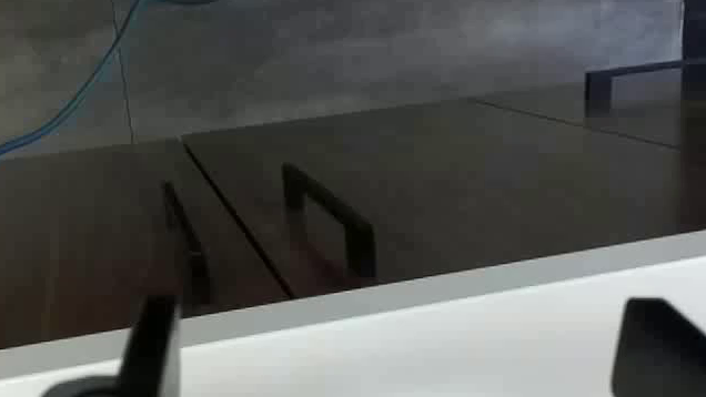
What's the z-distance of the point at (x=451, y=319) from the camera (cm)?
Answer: 43.7 centimeters
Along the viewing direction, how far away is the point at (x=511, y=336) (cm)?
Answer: 45.0 centimeters
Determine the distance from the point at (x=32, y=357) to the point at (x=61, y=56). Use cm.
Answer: 92.4 centimeters
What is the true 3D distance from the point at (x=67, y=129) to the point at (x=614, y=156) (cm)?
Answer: 83.7 centimeters
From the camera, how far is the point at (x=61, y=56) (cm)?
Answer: 121.9 centimeters
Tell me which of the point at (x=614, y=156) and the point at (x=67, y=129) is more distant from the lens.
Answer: The point at (x=67, y=129)
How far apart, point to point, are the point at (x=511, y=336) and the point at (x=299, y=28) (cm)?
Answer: 94.4 centimeters
